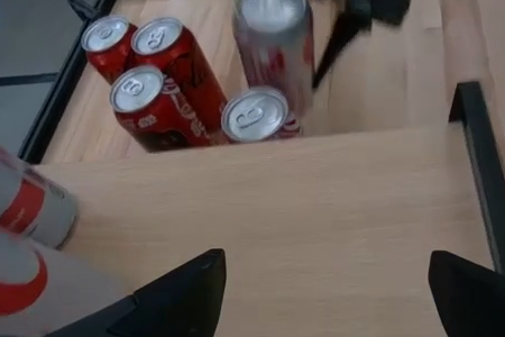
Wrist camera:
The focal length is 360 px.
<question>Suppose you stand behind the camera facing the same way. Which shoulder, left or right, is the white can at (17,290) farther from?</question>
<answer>Right.</answer>
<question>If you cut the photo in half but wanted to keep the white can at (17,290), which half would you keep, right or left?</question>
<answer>Left.</answer>
